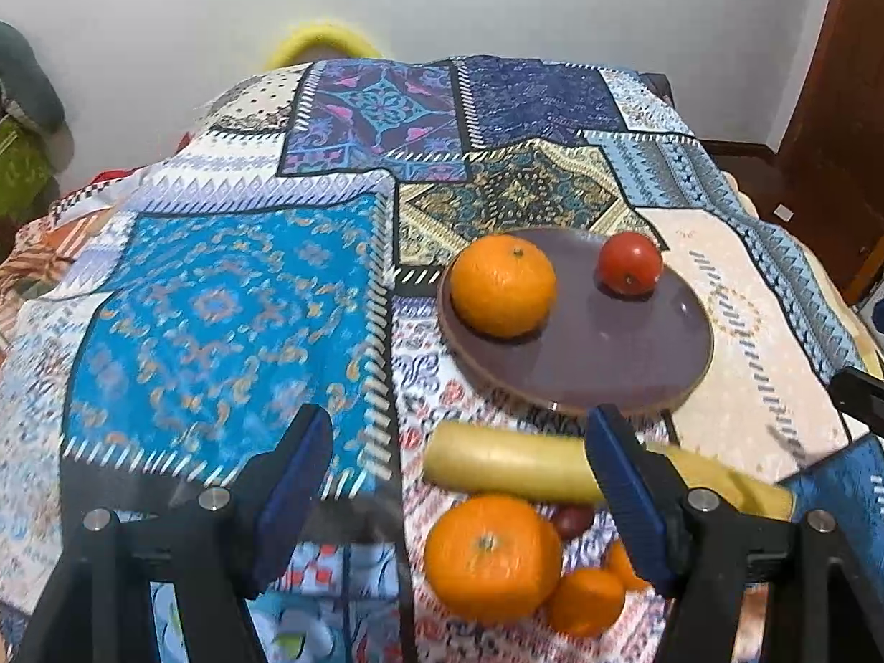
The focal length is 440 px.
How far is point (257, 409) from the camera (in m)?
0.239
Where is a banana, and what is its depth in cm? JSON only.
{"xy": [517, 465], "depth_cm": 20.5}
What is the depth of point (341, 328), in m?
0.272
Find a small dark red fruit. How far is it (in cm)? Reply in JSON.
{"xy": [573, 520], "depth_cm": 19.9}
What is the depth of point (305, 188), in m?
0.393
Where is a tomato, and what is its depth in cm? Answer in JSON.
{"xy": [629, 262], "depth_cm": 30.2}
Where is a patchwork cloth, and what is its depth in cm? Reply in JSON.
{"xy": [208, 322], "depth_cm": 26.2}
